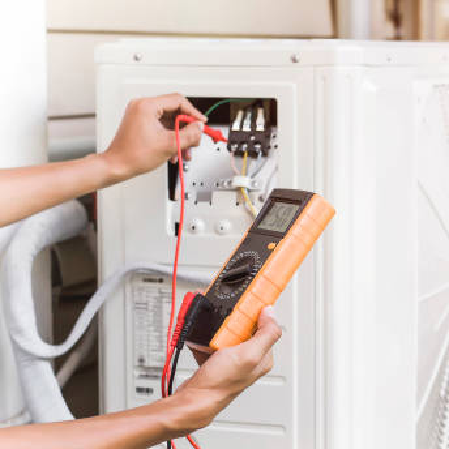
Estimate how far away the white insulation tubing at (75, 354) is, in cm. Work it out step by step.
Opposite edges: (97, 329), (57, 384)
Physical size ≈ 7.8 cm
Size in pixels = √((97 − 57)² + (384 − 329)²) = 68 px
Focal length ≈ 1670 px
Depth = focal length × physical size / size in pixels = 1670 × 7.8 / 68 = 191.6 cm
